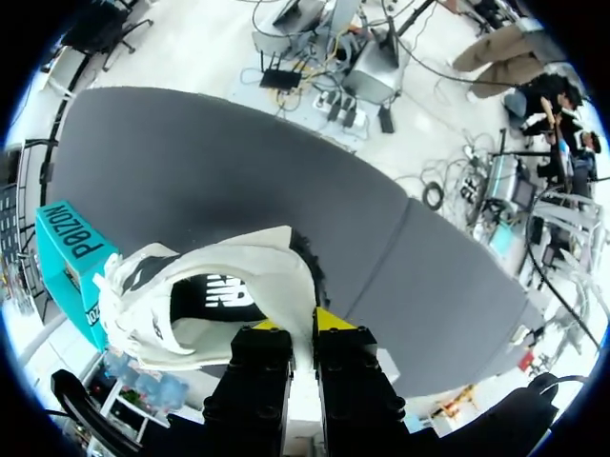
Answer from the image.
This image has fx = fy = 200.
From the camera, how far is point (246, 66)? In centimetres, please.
80.0
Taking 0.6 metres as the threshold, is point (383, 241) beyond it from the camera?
Nope.
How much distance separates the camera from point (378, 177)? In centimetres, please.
35.3
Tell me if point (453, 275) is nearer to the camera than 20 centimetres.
Nope.
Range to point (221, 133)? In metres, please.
0.314
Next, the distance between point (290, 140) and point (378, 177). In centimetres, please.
17.7
